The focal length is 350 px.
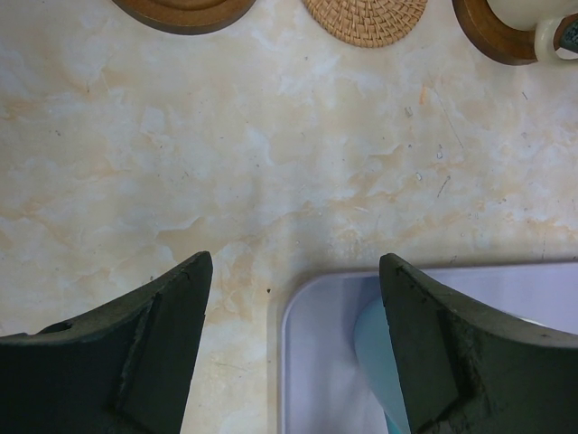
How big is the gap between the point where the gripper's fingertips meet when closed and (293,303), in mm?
82

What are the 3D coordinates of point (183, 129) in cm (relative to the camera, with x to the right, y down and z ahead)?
(-6.9, -5.5, 22.0)

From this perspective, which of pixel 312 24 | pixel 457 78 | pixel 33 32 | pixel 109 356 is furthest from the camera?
pixel 457 78

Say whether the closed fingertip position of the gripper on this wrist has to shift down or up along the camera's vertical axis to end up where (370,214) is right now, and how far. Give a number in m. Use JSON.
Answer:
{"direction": "up", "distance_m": 0.021}

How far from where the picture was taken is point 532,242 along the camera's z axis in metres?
0.28

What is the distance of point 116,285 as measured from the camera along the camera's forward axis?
0.21m

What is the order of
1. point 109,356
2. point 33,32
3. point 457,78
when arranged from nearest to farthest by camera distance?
point 109,356 → point 33,32 → point 457,78

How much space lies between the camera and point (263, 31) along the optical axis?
230 millimetres

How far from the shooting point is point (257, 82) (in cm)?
23.0

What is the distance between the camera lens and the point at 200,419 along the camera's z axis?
225 mm

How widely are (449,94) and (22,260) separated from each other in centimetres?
30.3

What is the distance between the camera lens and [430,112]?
25.9 cm

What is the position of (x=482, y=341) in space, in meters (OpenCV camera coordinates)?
(0.037, 0.024, 0.068)

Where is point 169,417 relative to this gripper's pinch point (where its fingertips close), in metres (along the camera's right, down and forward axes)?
(-0.037, 0.039, -0.048)

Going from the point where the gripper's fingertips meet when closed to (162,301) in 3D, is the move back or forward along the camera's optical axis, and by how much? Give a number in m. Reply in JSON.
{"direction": "back", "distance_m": 0.054}

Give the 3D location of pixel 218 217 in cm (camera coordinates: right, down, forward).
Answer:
(-4.8, 0.0, 22.5)

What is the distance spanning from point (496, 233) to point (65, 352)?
11.48 inches

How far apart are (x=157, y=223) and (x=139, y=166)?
36mm

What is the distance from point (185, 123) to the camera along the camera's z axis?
22.0 cm

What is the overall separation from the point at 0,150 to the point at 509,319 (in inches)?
9.97

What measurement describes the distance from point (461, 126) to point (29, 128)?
28.7 cm

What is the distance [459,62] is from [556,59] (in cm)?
6.1

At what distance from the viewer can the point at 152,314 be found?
89mm

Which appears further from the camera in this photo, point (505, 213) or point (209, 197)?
point (505, 213)

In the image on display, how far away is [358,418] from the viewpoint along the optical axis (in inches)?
9.70

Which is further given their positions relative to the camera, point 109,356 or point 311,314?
point 311,314

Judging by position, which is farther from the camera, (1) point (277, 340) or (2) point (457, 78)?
(2) point (457, 78)
